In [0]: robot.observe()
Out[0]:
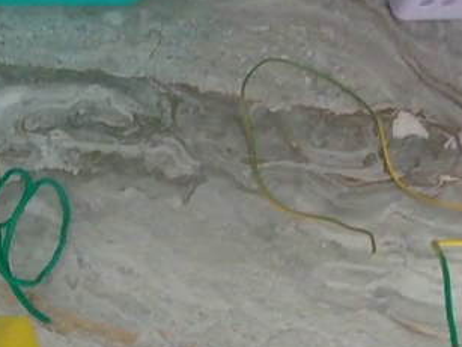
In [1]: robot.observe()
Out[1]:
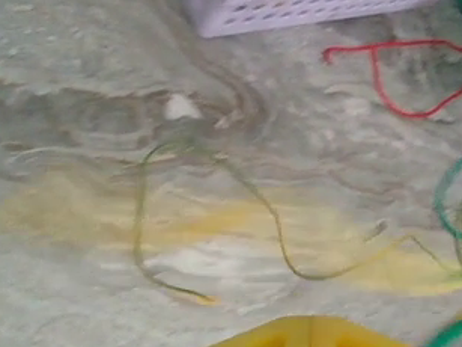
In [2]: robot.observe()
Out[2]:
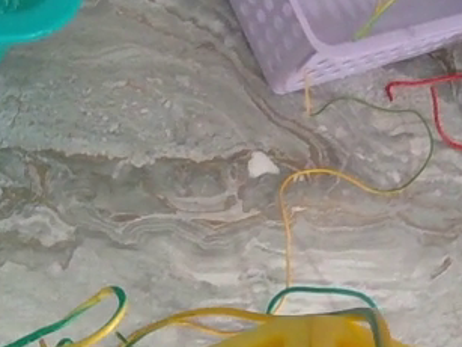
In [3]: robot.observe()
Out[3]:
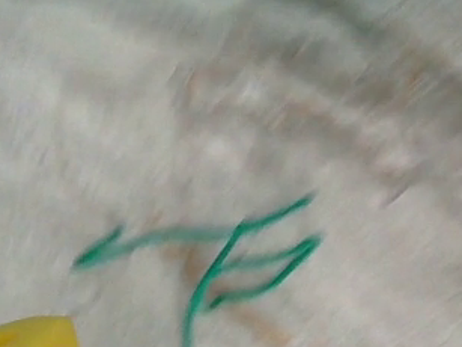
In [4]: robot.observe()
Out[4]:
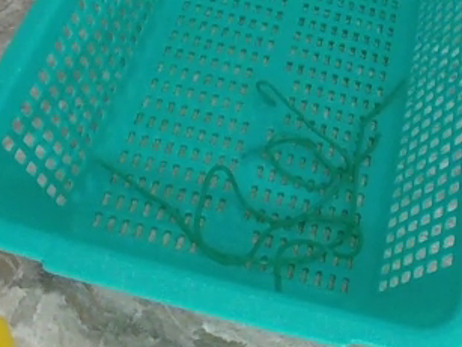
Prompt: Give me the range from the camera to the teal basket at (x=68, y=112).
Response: 36.1 cm

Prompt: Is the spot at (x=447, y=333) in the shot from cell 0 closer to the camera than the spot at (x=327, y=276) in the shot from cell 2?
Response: yes

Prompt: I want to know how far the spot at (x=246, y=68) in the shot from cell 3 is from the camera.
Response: 23.6 cm

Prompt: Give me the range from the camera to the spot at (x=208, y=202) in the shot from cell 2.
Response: 37.1 cm

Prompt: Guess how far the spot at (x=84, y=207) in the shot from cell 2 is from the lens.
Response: 34.8 cm

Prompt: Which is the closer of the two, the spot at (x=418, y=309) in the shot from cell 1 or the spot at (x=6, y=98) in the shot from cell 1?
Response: the spot at (x=6, y=98) in the shot from cell 1

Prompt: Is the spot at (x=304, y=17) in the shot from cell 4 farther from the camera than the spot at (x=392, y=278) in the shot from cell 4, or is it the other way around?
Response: the spot at (x=304, y=17) in the shot from cell 4

